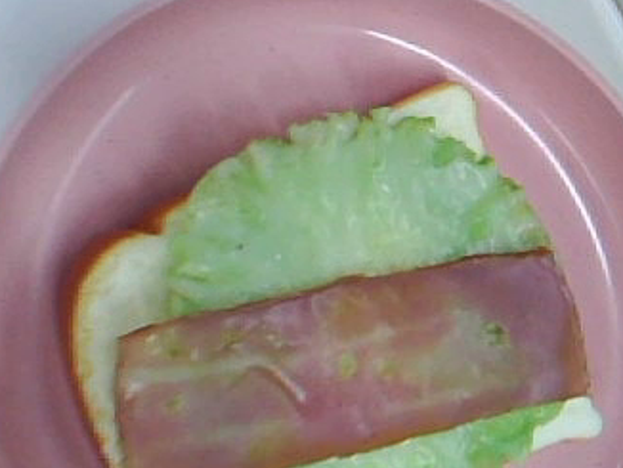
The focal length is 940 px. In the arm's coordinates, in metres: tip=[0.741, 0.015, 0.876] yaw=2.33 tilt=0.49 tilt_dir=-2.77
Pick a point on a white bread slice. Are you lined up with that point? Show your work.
White bread slice: pixel (121, 289)
Going straight down, the gripper lands at: (174, 350)
Offset right in the picture ~ -0.012 m
Offset up in the picture ~ 0.015 m
Picture right, in the arm's axes = (cos(yaw), sin(yaw)) = (cos(2.33), sin(2.33)) = (-0.688, 0.725)
Picture up, in the arm's axes = (-sin(yaw), cos(yaw)) = (-0.725, -0.688)
Move = offset right * picture right + offset up * picture up = -0.012 * (-0.688, 0.725) + 0.015 * (-0.725, -0.688) = (-0.003, -0.019) m
Target = tip + move = (0.741, 0.015) + (-0.003, -0.019) = (0.738, -0.004) m
Distance to move = sqrt((-0.003)**2 + (-0.019)**2) = 0.019 m
Lined up (within 0.02 m)? 0.019 < 0.02, so yes
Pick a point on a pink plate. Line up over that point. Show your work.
Pink plate: pixel (245, 52)
Going straight down, the gripper lands at: (174, 350)
Offset right in the picture ~ 0.021 m
Offset up in the picture ~ 0.082 m
Picture right, in the arm's axes = (cos(yaw), sin(yaw)) = (cos(2.33), sin(2.33)) = (-0.688, 0.725)
Picture up, in the arm's axes = (-sin(yaw), cos(yaw)) = (-0.725, -0.688)
Move = offset right * picture right + offset up * picture up = 0.021 * (-0.688, 0.725) + 0.082 * (-0.725, -0.688) = (-0.074, -0.041) m
Target = tip + move = (0.741, 0.015) + (-0.074, -0.041) = (0.667, -0.026) m
Distance to move = sqrt((-0.074)**2 + (-0.041)**2) = 0.085 m
Lined up already (within 0.02 m)? 0.085 >= 0.02, so no
